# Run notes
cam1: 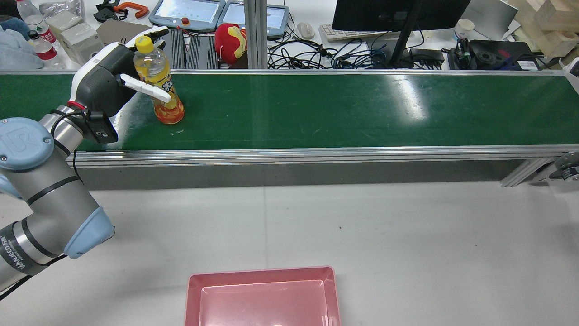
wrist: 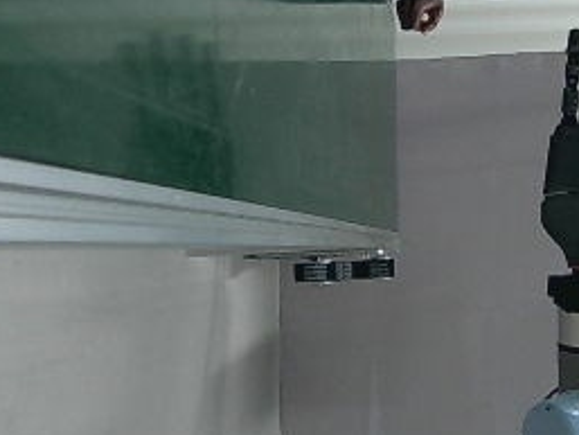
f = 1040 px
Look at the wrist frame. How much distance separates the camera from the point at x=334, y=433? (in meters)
Approximately 1.52 m.

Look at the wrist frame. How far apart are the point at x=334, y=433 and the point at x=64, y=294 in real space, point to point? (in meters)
Looks like 0.80 m.

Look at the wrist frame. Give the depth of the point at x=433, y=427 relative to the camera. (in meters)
That's 1.48 m.

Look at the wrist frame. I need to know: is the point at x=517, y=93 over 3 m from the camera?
No.

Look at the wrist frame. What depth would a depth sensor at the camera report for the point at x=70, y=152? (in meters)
0.28 m from the camera.

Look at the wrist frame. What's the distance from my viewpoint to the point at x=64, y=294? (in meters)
Estimated at 0.79 m.

